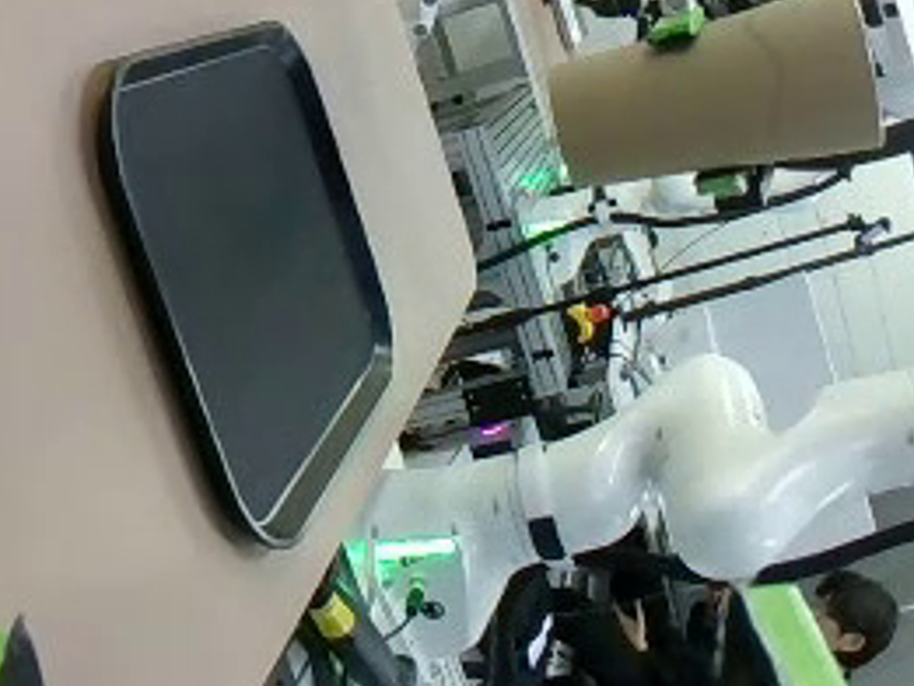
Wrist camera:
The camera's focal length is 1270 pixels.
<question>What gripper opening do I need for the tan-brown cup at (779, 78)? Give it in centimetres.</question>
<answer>approx. 6.8 cm</answer>
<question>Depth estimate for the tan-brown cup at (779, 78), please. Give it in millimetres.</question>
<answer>approx. 597 mm</answer>
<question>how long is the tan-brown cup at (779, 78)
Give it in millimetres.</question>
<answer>approx. 162 mm</answer>
